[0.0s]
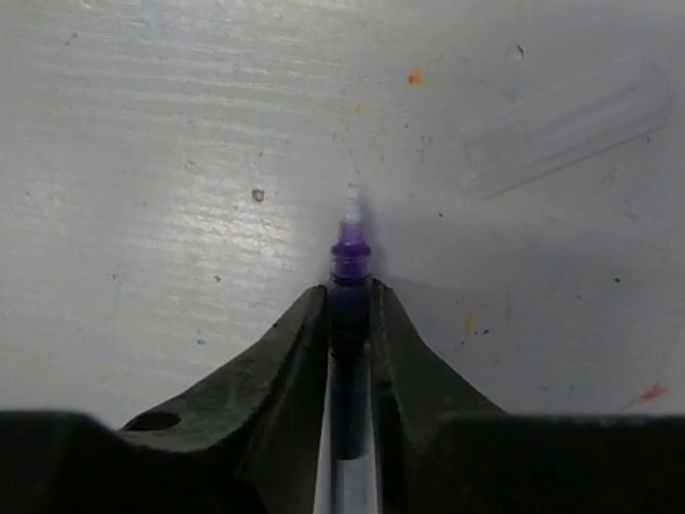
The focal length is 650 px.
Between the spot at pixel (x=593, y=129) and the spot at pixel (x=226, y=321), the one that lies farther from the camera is the spot at pixel (x=226, y=321).
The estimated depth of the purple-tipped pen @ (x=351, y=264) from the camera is 14.5 cm.
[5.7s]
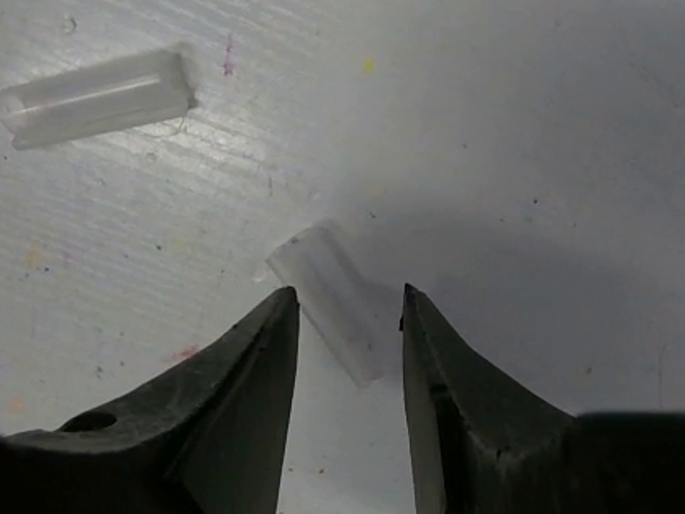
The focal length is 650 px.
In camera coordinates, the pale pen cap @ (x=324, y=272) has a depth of 16.1 cm.
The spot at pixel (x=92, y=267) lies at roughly 16.9 cm from the camera.
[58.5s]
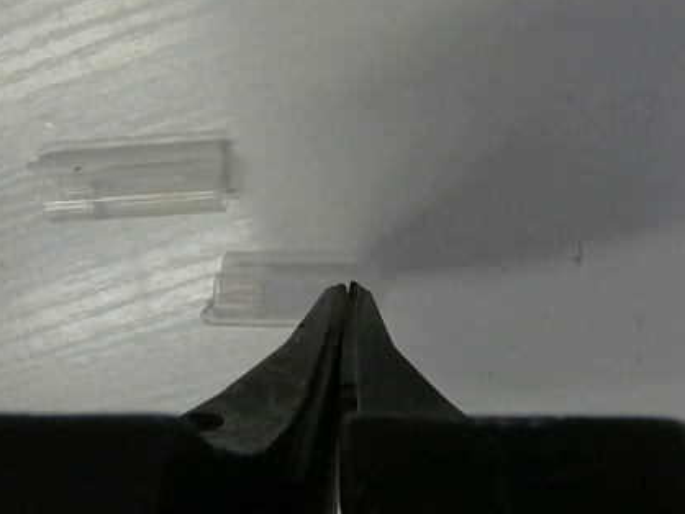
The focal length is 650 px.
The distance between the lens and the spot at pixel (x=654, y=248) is 15.6 cm.
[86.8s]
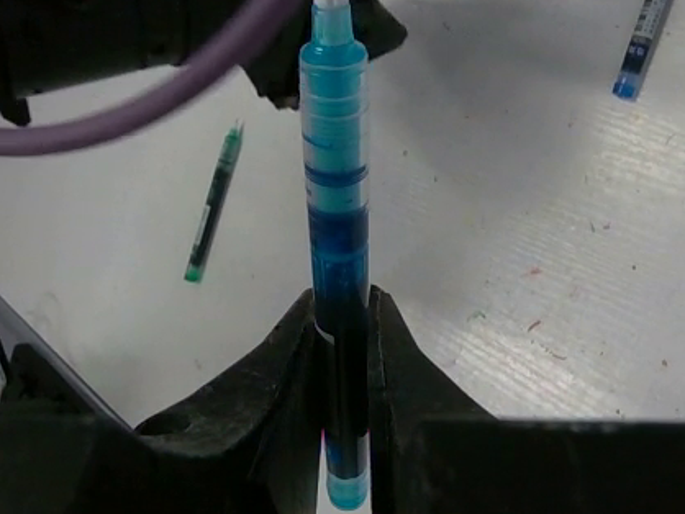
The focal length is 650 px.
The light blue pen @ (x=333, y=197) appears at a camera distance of 9.5 cm.
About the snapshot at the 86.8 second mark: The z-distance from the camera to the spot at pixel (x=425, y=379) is 9.4 cm.
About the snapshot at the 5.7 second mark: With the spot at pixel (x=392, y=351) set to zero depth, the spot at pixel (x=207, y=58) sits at -2.4 cm.
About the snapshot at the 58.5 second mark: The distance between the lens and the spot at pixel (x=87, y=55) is 13.7 cm.
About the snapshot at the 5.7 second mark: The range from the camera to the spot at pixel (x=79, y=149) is 15.6 cm.
